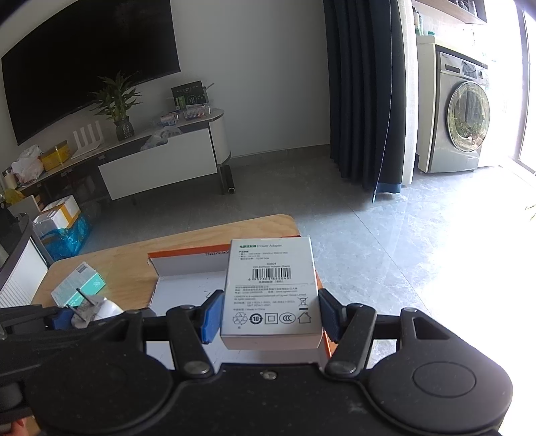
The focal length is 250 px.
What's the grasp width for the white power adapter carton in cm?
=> 5.0 cm.
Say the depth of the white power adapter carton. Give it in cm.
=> 13.3 cm.
